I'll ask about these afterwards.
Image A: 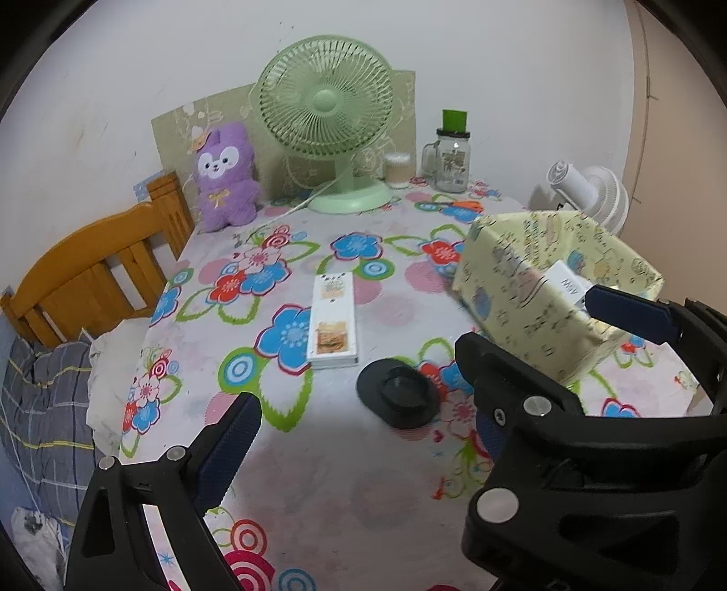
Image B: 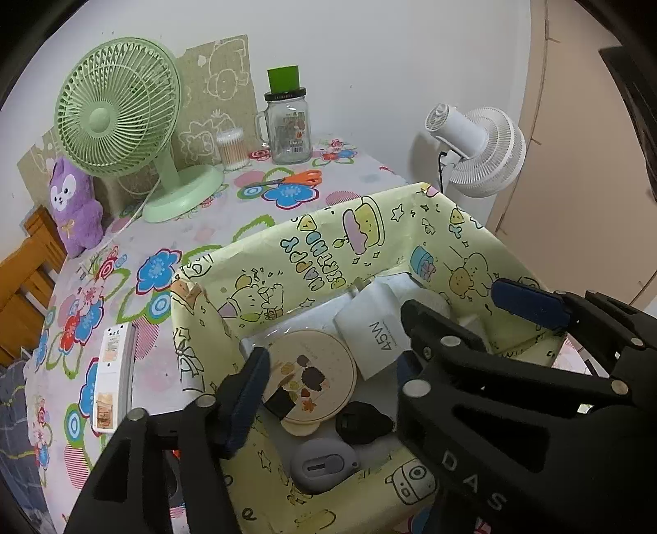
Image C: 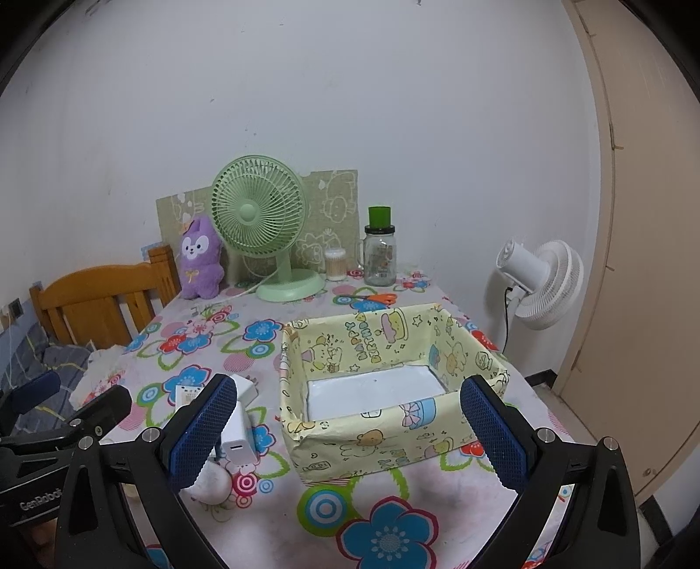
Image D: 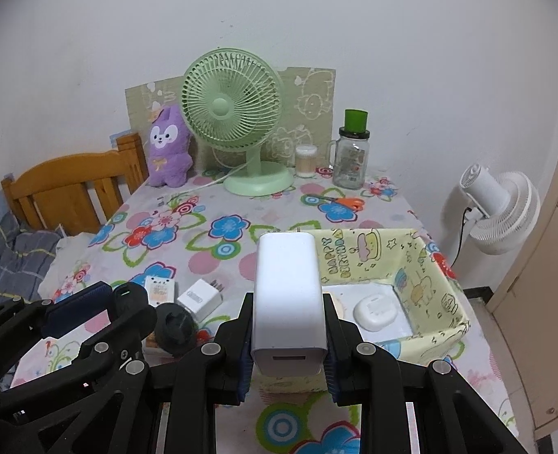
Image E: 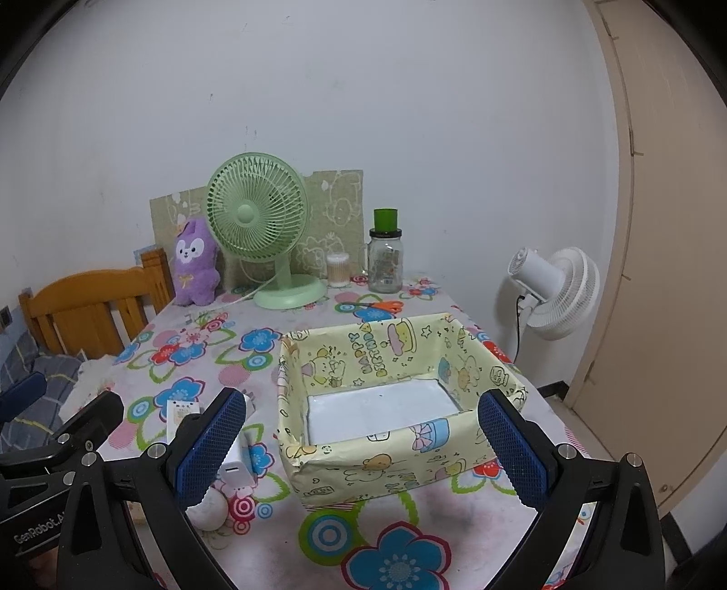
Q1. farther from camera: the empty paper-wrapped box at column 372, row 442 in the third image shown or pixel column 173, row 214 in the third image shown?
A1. pixel column 173, row 214 in the third image shown

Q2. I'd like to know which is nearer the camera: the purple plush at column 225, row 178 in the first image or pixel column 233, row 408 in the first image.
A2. pixel column 233, row 408 in the first image

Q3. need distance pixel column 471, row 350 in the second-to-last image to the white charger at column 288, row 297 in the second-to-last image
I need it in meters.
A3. 0.313 m

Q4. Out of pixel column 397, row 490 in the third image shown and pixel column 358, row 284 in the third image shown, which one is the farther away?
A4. pixel column 358, row 284 in the third image shown

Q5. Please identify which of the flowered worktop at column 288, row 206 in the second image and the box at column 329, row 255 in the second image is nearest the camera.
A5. the box

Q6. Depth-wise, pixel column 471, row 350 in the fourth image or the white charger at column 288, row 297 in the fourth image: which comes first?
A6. the white charger at column 288, row 297 in the fourth image

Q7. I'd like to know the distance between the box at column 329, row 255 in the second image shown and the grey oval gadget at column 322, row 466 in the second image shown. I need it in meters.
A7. 0.144 m

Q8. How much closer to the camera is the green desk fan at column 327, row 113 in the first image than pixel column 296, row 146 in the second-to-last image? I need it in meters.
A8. 0.306 m

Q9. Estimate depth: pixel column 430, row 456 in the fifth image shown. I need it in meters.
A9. 0.181 m

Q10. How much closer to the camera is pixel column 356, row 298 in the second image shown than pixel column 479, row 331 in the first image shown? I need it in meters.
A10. 0.090 m

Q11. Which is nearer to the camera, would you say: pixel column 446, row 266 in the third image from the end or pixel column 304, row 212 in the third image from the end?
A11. pixel column 304, row 212 in the third image from the end

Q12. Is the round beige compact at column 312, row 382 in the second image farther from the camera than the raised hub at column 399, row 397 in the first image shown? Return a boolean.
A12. false

